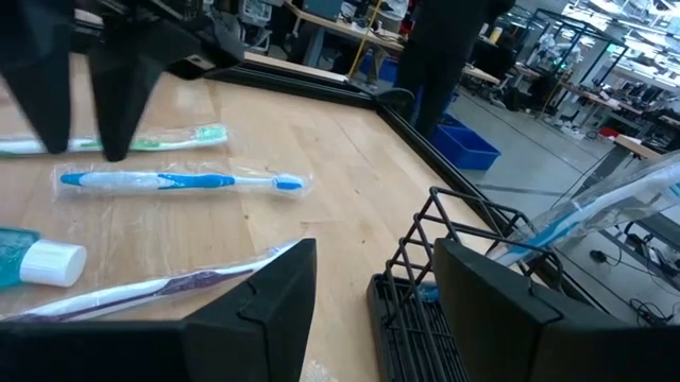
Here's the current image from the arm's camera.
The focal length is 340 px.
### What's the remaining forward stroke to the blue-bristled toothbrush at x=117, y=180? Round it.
15 cm

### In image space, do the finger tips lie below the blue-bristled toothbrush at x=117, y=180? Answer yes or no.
Yes

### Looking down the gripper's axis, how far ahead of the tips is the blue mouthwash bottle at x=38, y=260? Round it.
6 cm

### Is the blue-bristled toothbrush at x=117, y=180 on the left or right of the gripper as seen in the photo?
Left

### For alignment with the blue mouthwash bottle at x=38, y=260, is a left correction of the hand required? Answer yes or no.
Yes

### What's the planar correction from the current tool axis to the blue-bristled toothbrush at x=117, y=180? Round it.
18 cm to the left and 3 cm down

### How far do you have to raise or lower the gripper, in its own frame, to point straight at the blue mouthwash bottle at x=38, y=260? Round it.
4 cm down

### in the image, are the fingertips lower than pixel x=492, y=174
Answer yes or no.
Yes

